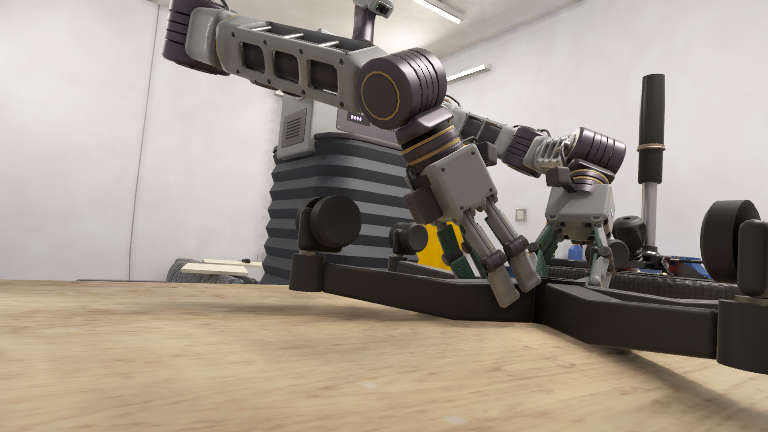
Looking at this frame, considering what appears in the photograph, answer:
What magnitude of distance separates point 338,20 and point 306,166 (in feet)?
8.753

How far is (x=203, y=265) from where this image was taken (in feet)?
8.414

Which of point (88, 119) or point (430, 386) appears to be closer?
point (430, 386)

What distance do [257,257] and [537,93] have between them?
250.6 centimetres

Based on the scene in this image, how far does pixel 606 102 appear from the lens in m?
2.633

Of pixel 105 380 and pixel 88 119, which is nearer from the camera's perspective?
pixel 105 380

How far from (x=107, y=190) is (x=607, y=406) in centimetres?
357.3

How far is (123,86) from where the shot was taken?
10.518 feet

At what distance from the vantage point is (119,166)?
10.461 feet

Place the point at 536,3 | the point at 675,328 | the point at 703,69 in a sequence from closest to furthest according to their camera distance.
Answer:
the point at 675,328 < the point at 703,69 < the point at 536,3

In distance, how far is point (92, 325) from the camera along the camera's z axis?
0.305 metres

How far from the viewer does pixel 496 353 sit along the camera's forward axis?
325mm

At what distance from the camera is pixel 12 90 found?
284.0cm

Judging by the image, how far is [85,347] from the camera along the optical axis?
25.0cm

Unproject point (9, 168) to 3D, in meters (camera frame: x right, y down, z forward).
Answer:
(-2.352, -0.298, 2.830)

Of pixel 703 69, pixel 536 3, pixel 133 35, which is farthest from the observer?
pixel 133 35

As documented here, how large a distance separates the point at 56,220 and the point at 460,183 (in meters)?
3.374

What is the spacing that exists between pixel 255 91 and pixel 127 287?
355.5 cm

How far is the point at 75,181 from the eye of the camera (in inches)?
119.46

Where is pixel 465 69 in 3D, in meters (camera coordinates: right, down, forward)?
(0.651, -1.170, 3.598)

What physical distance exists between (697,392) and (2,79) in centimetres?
373.9

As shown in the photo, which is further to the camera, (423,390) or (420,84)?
(420,84)

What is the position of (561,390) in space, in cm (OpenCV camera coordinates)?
(9.7, 9.5, 24.5)
